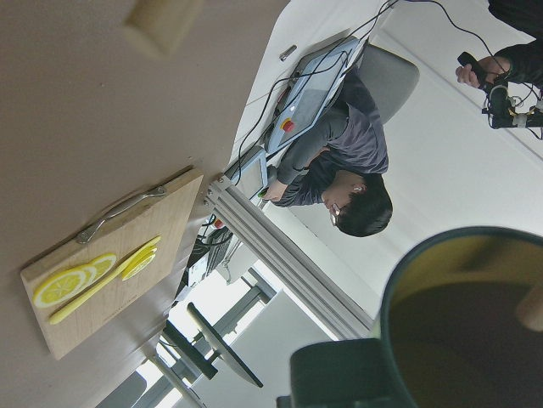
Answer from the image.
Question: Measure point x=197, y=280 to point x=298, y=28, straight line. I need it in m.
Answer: Roughly 0.922 m.

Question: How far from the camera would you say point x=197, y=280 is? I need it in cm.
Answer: Roughly 136.5 cm.

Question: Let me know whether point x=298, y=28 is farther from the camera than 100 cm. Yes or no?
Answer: No.

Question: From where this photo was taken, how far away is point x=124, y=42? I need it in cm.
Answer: Roughly 27.7 cm.

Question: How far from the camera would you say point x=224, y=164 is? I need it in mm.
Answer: Roughly 608 mm.

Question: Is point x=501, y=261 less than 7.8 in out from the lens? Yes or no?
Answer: Yes.

